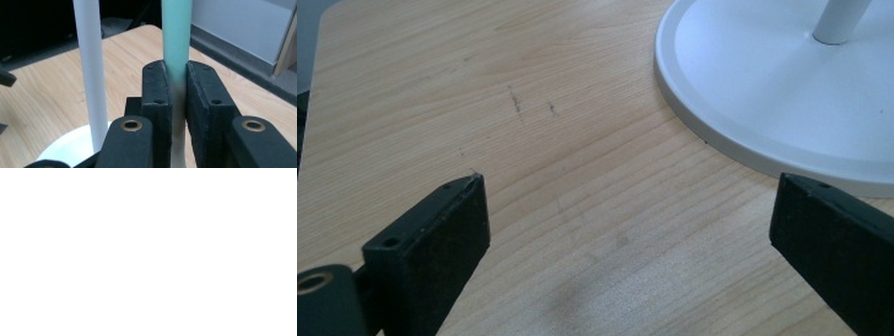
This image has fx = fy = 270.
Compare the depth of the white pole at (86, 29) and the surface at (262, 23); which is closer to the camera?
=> Checking the white pole at (86, 29) against the surface at (262, 23), the one with less depth is the white pole at (86, 29).
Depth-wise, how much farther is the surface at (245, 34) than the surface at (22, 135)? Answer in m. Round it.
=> Along the viewing axis, the surface at (245, 34) lies beyond the surface at (22, 135) by 1.11 m.
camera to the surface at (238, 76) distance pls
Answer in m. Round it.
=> The surface at (238, 76) is at a depth of 0.55 m.
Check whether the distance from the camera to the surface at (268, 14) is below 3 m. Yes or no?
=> Yes.
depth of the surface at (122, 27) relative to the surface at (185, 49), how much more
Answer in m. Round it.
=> The depth of the surface at (122, 27) minus the depth of the surface at (185, 49) comes out to 1.70 m.
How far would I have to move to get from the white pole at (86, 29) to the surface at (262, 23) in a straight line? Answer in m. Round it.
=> The actual distance between the white pole at (86, 29) and the surface at (262, 23) is close to 1.41 m.
